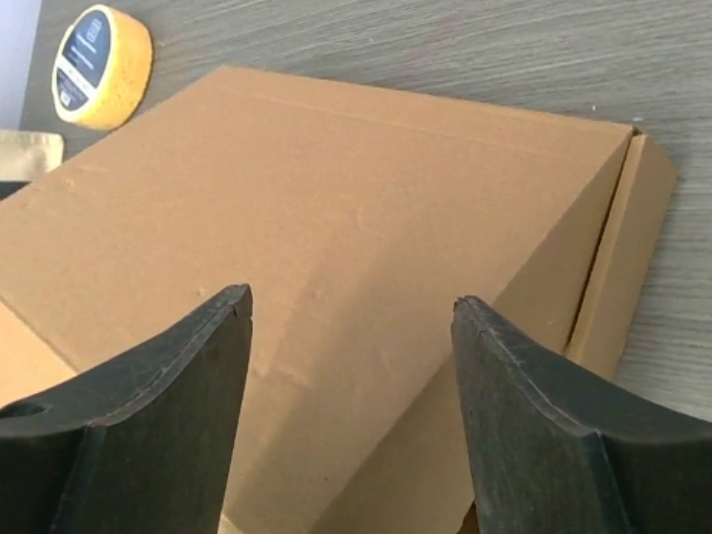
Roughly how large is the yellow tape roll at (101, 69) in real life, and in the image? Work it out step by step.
Physical size ≈ 10.5 cm
Edge pixels: (83, 126), (120, 13)
Size in pixels = sqrt((120 - 83)^2 + (126 - 13)^2) = 119 px
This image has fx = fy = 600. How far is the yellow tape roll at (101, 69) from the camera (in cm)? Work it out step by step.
Depth = focal length * physical size / size in pixels = 600 * 10.5 / 119 = 52.9 cm
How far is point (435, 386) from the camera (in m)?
0.16
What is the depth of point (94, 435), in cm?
6.4
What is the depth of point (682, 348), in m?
0.24
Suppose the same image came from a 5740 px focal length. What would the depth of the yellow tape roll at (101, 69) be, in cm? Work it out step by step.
Depth = focal length * physical size / size in pixels = 5740 * 10.5 / 119 = 506.5 cm
